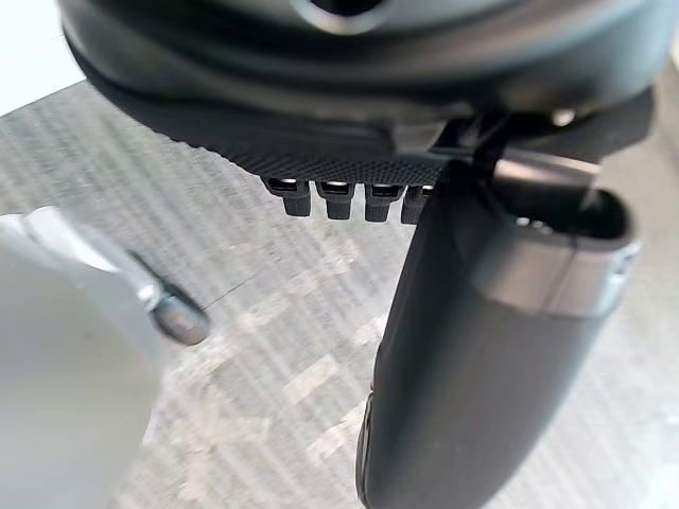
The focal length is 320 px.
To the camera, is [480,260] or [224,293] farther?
[224,293]

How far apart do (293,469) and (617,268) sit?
0.667m

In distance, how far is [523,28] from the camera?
3.7 centimetres

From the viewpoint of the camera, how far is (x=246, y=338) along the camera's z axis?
1.864 ft

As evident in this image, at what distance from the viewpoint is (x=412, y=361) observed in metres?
0.061

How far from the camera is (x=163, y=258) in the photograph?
1.741 feet

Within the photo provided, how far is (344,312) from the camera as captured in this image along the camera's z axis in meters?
0.627

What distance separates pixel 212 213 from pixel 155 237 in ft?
0.322

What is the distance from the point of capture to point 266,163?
66mm

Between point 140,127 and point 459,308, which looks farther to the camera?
point 140,127

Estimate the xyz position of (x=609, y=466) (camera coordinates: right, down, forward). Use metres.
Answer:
(0.689, 0.521, 0.836)

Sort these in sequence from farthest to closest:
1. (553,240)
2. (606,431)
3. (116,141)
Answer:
(606,431) > (116,141) > (553,240)

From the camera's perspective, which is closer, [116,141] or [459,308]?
[459,308]

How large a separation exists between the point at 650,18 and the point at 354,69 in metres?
0.037

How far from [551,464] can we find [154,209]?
1036mm

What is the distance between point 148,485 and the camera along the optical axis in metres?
0.515

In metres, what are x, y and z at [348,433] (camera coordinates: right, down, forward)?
(-0.009, 0.316, 0.619)

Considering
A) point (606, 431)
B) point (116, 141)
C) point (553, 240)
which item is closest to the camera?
point (553, 240)

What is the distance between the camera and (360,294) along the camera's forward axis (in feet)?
2.096

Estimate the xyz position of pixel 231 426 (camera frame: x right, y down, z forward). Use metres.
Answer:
(-0.213, 0.273, 0.557)

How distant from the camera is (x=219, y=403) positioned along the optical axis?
1.811 feet

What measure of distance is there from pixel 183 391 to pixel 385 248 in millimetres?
454

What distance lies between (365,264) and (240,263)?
24.1 cm
